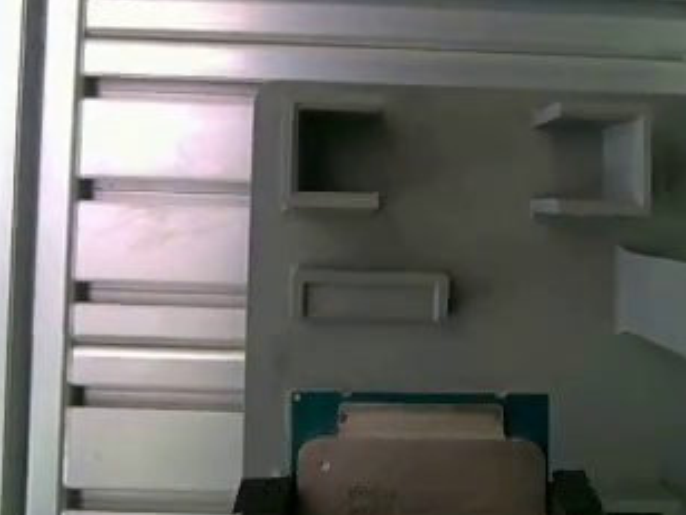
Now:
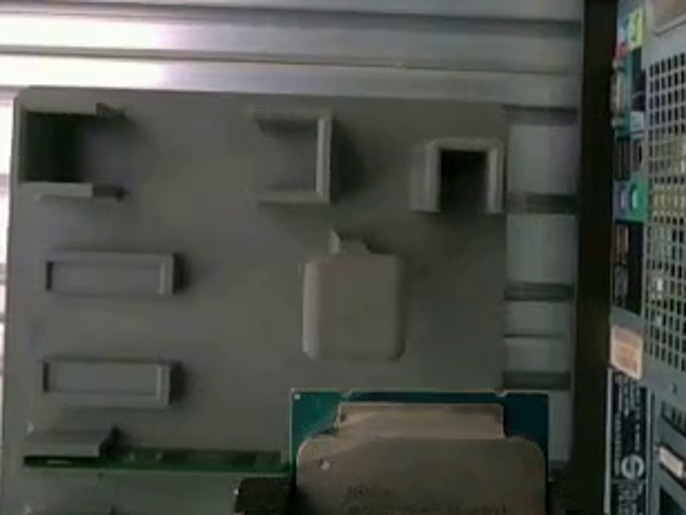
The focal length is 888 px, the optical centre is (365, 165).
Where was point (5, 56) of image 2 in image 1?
[241, 47]
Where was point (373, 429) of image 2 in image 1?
on the gripper
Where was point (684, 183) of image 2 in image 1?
out of view
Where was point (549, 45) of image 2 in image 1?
out of view
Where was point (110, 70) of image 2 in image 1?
[359, 63]
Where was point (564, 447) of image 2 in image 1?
out of view
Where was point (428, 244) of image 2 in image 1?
out of view
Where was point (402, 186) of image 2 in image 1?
out of view
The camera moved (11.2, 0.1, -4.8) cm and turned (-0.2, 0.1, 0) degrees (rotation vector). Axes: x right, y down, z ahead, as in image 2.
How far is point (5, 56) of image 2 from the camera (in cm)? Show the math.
Match in image 1: (241, 47)
Lens distortion: small
With the camera's turn undone = (241, 47) rotated by (0.2, -0.1, 0) degrees = (239, 44)
Parallax in x = 239 - 5 = 234 px
Pixels from centre = 239 - 365 = -126 px
Depth = (focal length * move right - pixels from centre * move ahead) / parallax = (888 * 11.2 - (-126) * (-4.8)) / 234 = (9945.6 - 604.8) / 234 = 9340.8 / 234 = 39.9 cm
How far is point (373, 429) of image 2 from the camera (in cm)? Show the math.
Match in image 1: it moves with the camera, so can't triangulate
Depth: about 15.6 cm
